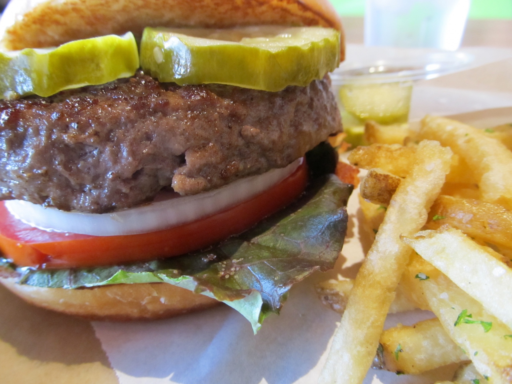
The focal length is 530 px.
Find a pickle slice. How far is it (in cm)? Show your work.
Position in the image: (240, 55)
Edges: (140, 56), (338, 55)
Size in pixels = sqrt((338 - 140)**2 + (56 - 55)**2) = 198 px
True size ~ 4.7 cm
Depth = focal length * true size / size in pixels = 530 * 4.7 / 198 = 12.6 cm
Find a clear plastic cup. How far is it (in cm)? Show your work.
Position in the image: (386, 83)
Edges: (339, 105), (466, 53)
Size in pixels = sqrt((466 - 339)**2 + (105 - 53)**2) = 137 px
True size ~ 6.6 cm
Depth = focal length * true size / size in pixels = 530 * 6.6 / 137 = 25.5 cm
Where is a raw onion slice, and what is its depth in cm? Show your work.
Position in the image: (152, 211)
Edges: (15, 217), (300, 164)
Size in pixels = sqrt((300 - 15)**2 + (217 - 164)**2) = 290 px
True size ~ 7.5 cm
Depth = focal length * true size / size in pixels = 530 * 7.5 / 290 = 13.7 cm
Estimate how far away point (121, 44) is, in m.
0.12
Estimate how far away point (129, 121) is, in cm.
12.2
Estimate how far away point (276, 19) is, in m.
0.14
